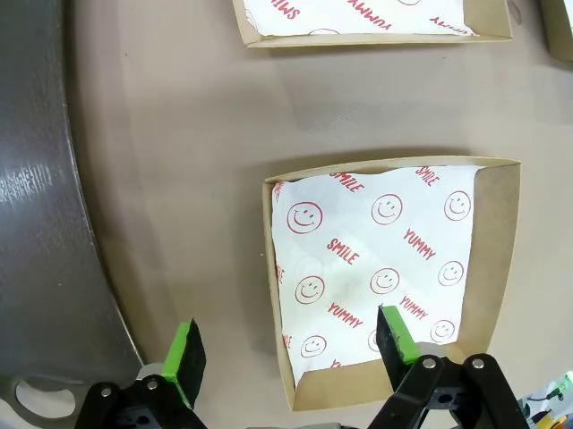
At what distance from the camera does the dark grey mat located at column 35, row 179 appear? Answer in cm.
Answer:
15.0 cm
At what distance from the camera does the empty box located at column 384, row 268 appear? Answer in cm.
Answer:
18.1 cm
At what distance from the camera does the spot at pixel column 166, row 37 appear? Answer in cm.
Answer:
13.8 cm
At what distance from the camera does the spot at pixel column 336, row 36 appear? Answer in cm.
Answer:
13.7 cm
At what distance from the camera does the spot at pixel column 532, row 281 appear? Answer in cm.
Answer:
19.4 cm
